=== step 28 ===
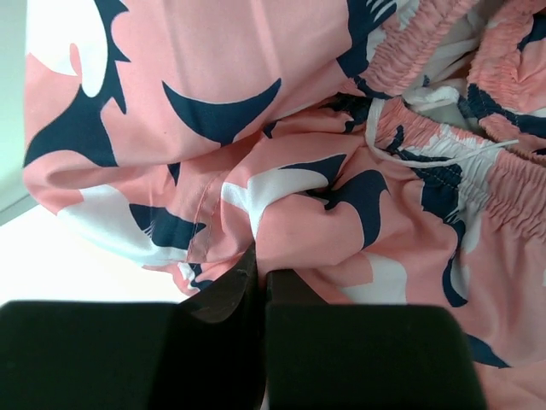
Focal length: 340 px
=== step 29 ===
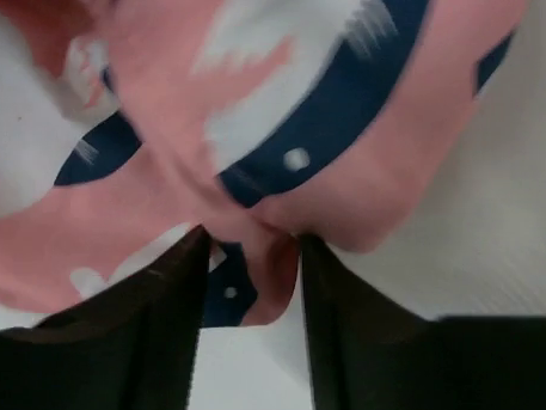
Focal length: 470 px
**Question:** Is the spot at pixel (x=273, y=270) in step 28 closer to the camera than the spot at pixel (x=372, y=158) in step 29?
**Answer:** yes

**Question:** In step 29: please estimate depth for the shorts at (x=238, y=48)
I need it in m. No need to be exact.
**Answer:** 0.13m

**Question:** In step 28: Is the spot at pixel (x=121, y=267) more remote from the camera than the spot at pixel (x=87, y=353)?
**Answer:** yes

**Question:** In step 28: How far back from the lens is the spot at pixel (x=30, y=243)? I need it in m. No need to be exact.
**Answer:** 0.46m

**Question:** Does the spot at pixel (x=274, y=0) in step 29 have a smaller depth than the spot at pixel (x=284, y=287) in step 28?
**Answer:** no

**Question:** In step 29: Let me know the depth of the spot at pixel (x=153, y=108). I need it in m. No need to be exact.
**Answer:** 0.15m

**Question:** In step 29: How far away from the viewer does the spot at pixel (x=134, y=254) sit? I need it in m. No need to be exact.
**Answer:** 0.17m

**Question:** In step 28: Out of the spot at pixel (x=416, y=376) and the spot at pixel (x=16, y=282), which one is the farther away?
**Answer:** the spot at pixel (x=16, y=282)

